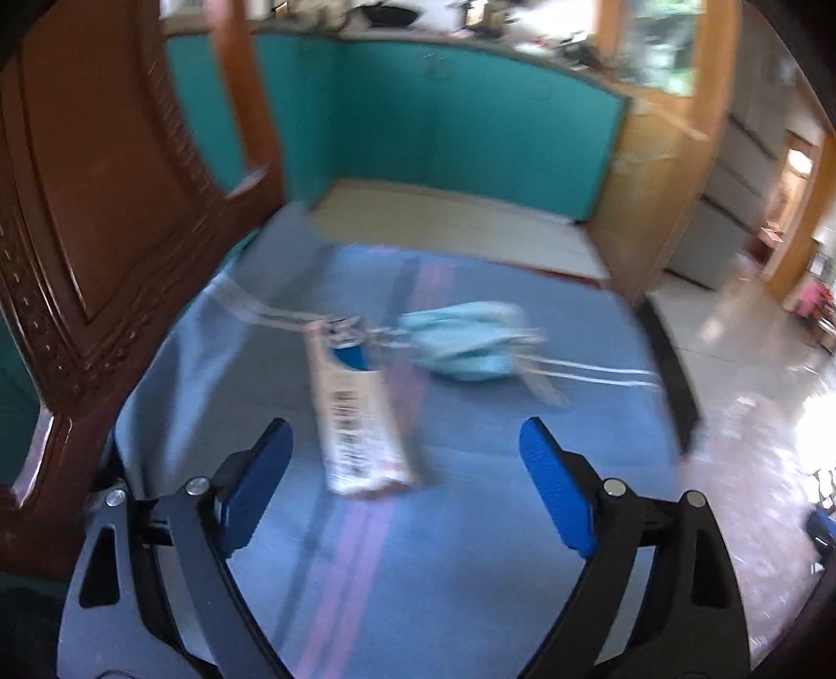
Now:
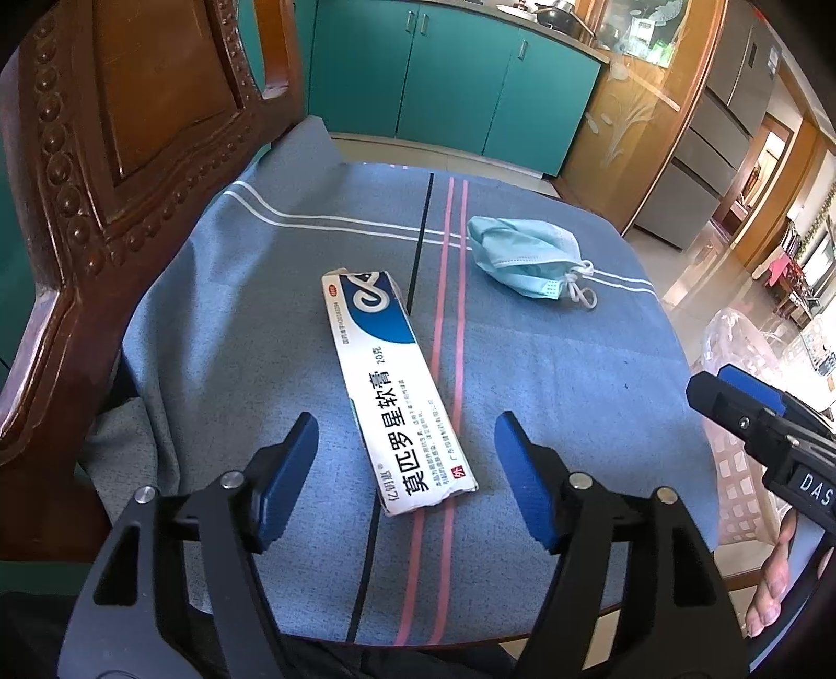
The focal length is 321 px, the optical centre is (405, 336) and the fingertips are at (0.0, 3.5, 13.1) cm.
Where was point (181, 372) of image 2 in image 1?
[161, 463]
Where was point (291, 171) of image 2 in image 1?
[268, 263]
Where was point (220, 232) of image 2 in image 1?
[200, 329]
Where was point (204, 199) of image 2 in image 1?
[171, 314]
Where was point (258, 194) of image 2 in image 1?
[239, 286]
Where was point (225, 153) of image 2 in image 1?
[190, 265]
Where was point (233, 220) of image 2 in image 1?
[213, 316]
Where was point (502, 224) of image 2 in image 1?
[446, 314]
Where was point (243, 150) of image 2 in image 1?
[209, 257]
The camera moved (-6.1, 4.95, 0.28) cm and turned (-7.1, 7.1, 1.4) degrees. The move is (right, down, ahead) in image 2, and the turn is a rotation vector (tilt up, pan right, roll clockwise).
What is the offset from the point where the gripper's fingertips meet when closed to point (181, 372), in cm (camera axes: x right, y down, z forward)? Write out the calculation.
Match in image 1: (161, 463)
Lens distortion: too large to triangulate
Estimated depth ≈ 14.6 cm
Right of the camera ≈ -12.5 cm
Down from the camera ≈ 2.0 cm
Offset = (right, down, depth) - fingertips = (-12.5, 2.0, 14.6) - (0.0, 3.5, 13.1) = (-12.5, -1.5, 1.5) cm
Is that point where the fingertips would close? no
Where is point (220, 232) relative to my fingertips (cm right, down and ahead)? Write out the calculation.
Match in image 1: (200, 329)
Lens distortion: too large to triangulate
Estimated depth ≈ 19.9 cm
Right of the camera ≈ -13.6 cm
Down from the camera ≈ -7.6 cm
Offset = (right, down, depth) - fingertips = (-13.6, -7.6, 19.9) - (0.0, 3.5, 13.1) = (-13.6, -11.1, 6.8) cm
Is that point where the fingertips would close? no
